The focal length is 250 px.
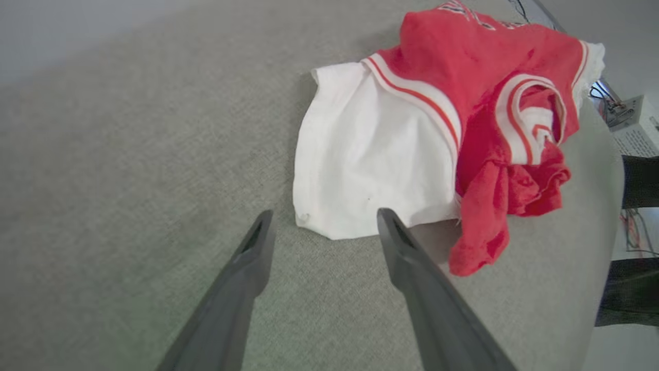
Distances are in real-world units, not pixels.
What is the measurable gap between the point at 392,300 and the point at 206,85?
0.204 m

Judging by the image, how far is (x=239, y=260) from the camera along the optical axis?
0.080 meters

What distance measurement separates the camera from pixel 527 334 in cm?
22.1

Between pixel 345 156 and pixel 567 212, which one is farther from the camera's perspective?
pixel 567 212

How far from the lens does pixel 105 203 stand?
143 mm

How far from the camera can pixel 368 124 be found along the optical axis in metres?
0.184

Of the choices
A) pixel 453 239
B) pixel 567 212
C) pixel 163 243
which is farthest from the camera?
pixel 567 212

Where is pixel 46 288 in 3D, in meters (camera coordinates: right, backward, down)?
(-0.141, -0.120, 0.055)

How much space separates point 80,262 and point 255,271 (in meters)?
0.118

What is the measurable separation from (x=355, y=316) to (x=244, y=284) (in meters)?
0.117

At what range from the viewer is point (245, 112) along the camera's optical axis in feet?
0.623

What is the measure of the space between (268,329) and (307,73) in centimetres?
18.7

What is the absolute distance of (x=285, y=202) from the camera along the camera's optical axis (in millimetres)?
176

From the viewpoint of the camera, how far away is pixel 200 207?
0.158 m

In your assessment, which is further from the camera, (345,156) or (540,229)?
(540,229)

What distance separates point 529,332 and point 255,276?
0.900ft

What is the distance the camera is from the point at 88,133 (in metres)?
0.152

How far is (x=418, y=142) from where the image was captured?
182mm

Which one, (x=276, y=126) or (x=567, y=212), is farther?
(x=567, y=212)

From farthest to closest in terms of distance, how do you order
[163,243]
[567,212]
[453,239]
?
[567,212]
[453,239]
[163,243]

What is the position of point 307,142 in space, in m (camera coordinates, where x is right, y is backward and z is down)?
(-0.013, -0.173, -0.024)

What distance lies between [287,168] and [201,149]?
0.194 ft

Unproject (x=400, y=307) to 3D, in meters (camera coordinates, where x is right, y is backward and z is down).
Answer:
(0.052, -0.178, 0.091)
